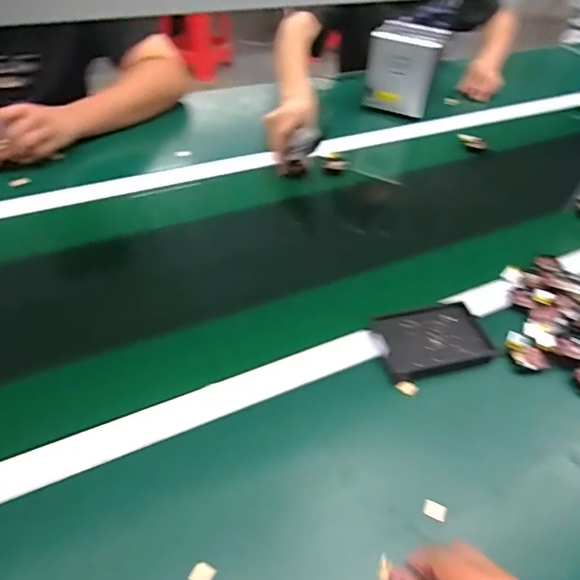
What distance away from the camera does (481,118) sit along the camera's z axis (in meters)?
1.073

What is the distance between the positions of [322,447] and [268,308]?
0.680ft

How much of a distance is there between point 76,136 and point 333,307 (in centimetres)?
57.2

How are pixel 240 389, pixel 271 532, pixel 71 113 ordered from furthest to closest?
1. pixel 71 113
2. pixel 240 389
3. pixel 271 532

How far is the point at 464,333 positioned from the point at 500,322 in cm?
6.3

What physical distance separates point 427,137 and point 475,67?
29.6cm

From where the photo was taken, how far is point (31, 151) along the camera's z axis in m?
0.811

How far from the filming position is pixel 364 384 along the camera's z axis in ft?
1.730

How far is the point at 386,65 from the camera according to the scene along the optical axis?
1011 mm

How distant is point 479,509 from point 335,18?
1.073 metres

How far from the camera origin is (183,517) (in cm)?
42.2

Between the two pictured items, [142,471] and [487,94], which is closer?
[142,471]

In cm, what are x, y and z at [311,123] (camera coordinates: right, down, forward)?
(3.9, -29.8, 88.0)

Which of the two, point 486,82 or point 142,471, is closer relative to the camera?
point 142,471

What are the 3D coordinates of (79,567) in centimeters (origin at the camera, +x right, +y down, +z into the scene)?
(-17.8, 23.6, 38.8)

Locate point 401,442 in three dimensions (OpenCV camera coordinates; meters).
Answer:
(0.119, 0.163, 0.490)

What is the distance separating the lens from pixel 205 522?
42.1 centimetres

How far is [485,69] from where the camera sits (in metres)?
1.148

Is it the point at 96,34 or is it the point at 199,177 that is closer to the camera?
the point at 199,177

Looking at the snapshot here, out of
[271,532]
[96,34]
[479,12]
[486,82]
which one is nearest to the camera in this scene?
[271,532]

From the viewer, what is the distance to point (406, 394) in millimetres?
533

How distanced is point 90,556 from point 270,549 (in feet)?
0.509

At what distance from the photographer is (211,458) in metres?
0.450
